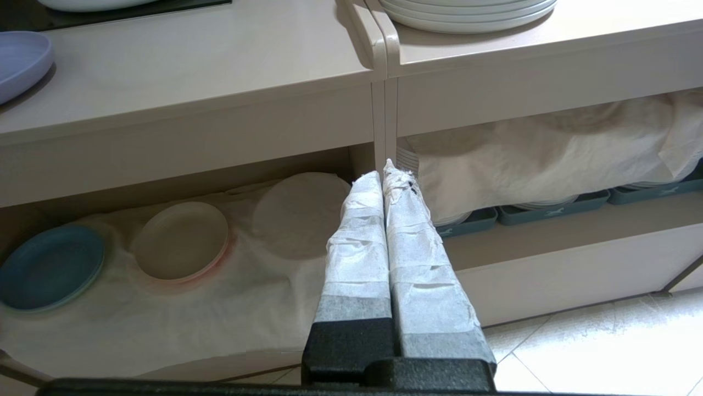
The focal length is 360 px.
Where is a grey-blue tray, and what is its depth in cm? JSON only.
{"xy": [513, 216], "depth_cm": 78.4}
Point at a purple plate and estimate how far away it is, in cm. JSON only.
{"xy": [25, 45], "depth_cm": 45.3}
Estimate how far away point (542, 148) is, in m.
0.664
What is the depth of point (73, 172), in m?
0.399
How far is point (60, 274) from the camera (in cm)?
72.8
